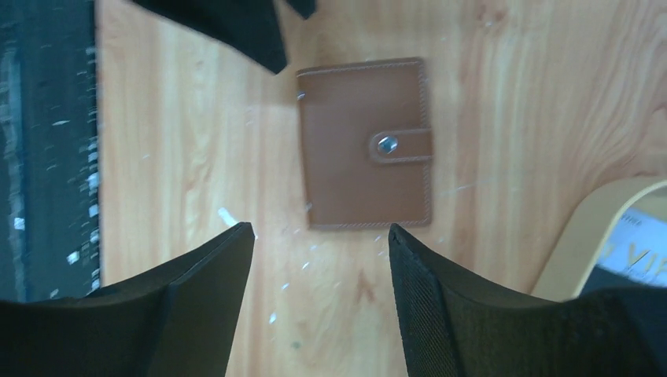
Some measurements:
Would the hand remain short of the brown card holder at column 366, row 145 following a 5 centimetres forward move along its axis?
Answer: yes
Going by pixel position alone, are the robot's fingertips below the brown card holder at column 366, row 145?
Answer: Yes.
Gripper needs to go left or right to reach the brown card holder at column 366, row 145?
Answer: Right, I think.
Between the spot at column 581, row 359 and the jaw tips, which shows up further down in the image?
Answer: The spot at column 581, row 359 is further down in the image.
